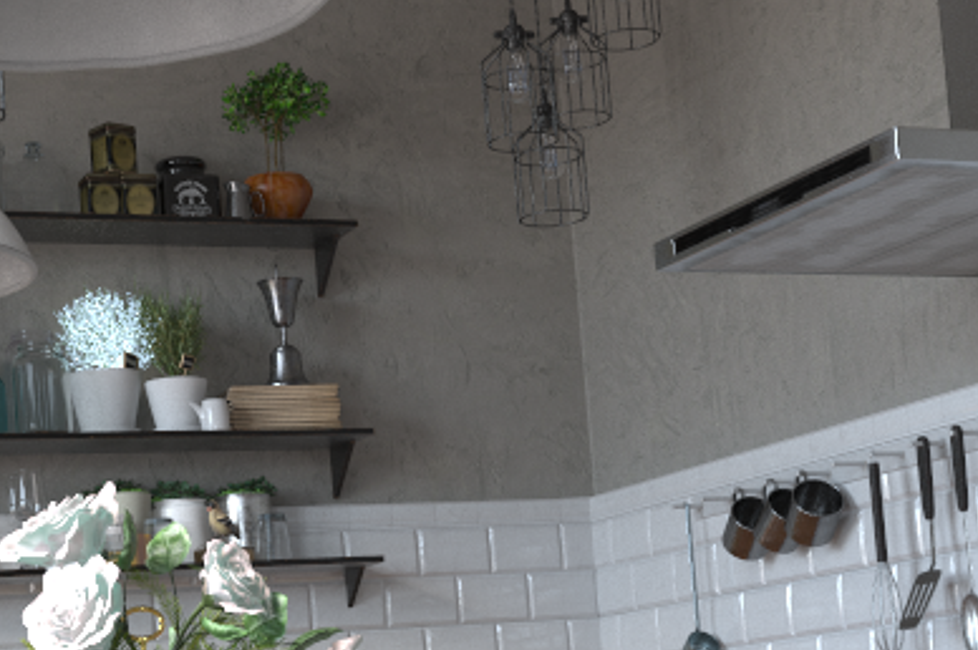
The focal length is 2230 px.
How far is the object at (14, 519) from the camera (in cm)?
493.6
